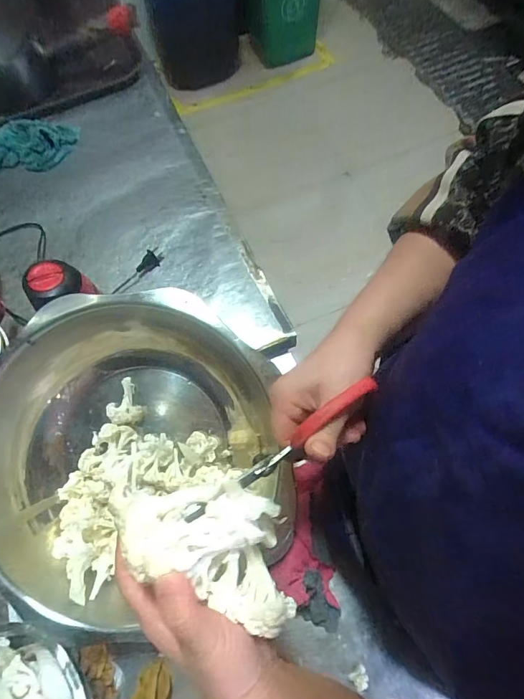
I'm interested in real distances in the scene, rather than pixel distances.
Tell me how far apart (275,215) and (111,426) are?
148.4 cm

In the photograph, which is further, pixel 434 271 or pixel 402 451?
pixel 434 271

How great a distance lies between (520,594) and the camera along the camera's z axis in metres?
0.197

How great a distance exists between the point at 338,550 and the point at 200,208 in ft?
1.944

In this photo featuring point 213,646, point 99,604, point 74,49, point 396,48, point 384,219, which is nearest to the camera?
point 213,646

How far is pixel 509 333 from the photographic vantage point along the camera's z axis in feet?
0.694

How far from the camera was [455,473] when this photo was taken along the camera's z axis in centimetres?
23.5

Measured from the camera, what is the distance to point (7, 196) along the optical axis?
77.3 centimetres

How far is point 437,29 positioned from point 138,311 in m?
2.678

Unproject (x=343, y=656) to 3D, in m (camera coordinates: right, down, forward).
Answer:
(0.090, 0.343, 0.461)

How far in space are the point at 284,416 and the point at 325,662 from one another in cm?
30.9

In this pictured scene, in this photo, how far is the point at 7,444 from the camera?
49.4 cm

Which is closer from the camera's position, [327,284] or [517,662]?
[517,662]

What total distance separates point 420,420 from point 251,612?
171 millimetres

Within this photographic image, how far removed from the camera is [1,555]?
1.686 feet

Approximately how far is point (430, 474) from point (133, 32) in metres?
1.008

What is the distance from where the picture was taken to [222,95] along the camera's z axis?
2125 millimetres

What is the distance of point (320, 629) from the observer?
473 mm

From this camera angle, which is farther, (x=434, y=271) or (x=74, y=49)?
(x=74, y=49)

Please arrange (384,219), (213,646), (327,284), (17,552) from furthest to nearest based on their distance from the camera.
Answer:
(384,219)
(327,284)
(17,552)
(213,646)

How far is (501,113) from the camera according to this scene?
33.0 cm

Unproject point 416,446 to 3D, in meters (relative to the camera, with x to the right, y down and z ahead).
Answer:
(0.095, 0.061, 0.263)

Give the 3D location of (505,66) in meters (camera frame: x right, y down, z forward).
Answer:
(1.129, -1.318, 2.039)
